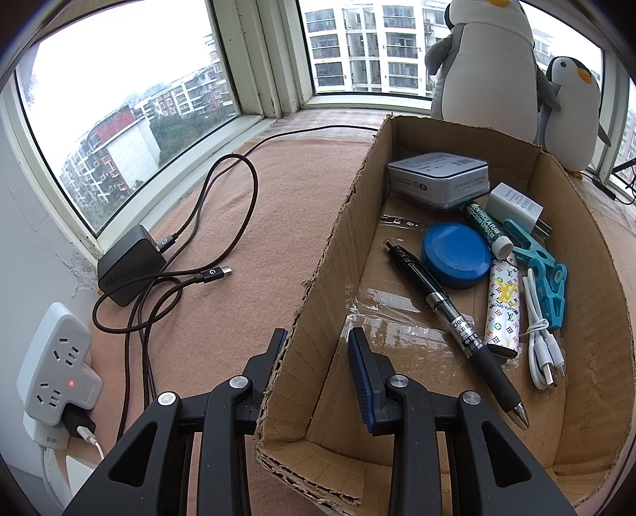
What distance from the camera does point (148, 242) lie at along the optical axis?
0.173 m

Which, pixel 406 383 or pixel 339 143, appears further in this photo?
pixel 339 143

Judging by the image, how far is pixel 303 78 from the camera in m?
0.379

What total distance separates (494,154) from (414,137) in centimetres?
8.2

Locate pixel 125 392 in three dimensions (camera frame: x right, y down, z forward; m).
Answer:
(-0.146, 0.092, 0.123)

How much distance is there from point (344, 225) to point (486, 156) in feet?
0.609

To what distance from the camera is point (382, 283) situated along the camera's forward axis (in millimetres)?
151

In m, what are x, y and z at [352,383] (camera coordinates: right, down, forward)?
(0.017, 0.058, 0.115)

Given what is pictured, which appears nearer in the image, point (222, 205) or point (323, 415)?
point (323, 415)

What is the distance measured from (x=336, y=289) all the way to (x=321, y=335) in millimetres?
22

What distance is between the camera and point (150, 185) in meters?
0.264

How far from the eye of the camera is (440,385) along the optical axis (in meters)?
0.105

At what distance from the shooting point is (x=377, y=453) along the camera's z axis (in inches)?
3.62

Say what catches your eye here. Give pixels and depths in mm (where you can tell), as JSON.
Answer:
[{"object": "black pen", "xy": [449, 314], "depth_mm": 118}, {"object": "open cardboard box", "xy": [588, 278]}, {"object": "white plug", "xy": [515, 206], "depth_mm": 141}, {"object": "white power strip", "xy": [56, 361]}, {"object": "blue round tin", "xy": [456, 254], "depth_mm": 139}, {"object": "white USB cable", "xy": [543, 349]}]

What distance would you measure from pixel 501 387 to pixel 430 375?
1.57 inches

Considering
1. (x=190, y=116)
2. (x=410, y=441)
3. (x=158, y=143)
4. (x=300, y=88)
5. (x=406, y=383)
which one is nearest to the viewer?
(x=410, y=441)

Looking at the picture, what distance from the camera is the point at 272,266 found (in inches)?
7.00

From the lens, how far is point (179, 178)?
28.4 centimetres
